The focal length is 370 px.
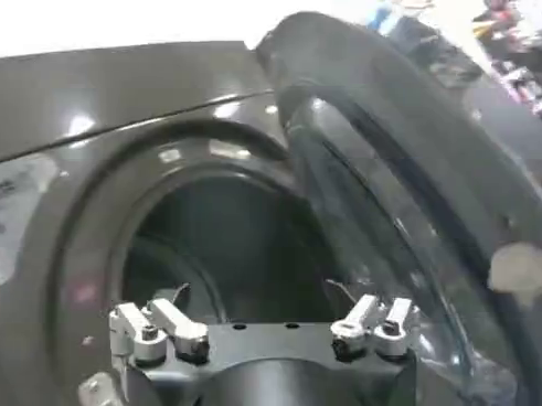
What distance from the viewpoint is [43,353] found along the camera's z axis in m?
0.354

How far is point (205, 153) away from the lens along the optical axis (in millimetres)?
586

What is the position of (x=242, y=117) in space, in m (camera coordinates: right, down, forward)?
(-0.055, -0.160, 0.682)

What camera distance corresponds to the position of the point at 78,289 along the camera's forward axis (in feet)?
1.305

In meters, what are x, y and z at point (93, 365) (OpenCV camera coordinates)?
(-0.196, 0.180, 0.384)

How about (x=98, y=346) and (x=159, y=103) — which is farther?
(x=159, y=103)

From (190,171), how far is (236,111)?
0.595ft

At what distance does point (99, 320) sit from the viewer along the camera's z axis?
1.326 ft

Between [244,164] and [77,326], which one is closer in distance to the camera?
[77,326]

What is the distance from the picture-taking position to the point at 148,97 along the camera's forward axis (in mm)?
549

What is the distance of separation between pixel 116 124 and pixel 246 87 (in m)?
0.316

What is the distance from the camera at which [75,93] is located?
0.473 metres

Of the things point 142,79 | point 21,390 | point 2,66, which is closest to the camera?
point 21,390

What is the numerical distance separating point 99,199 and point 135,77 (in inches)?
8.70

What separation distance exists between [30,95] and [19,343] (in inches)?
11.60

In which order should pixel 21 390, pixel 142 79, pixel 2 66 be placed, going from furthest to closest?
pixel 142 79
pixel 2 66
pixel 21 390

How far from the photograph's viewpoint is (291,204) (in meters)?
0.662

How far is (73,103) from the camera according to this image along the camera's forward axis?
465 mm

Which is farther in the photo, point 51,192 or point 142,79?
point 142,79

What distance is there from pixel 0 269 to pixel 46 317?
0.068 m

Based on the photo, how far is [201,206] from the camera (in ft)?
1.858

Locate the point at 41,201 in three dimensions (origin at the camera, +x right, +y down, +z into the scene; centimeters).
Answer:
(-26.1, -0.2, 39.5)

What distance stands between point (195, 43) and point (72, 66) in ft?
0.854
